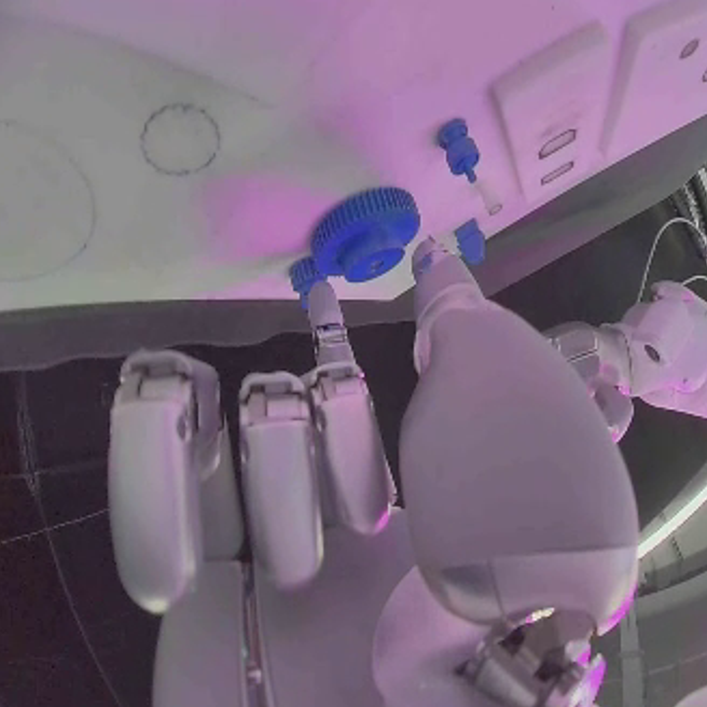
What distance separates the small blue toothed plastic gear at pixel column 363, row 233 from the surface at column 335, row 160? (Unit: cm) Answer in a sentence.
I get 3.9 cm.
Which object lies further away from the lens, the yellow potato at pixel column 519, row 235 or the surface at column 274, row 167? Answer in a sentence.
I can't find the yellow potato in this picture.
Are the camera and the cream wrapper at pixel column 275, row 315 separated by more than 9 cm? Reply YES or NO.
I'd need a view that shows the cream wrapper, and this one doesn't.
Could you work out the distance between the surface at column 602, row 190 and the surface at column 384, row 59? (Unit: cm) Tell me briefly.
Roughly 30.3 cm.
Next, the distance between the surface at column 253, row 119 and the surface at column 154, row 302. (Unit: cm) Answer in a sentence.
It's about 11.0 cm.
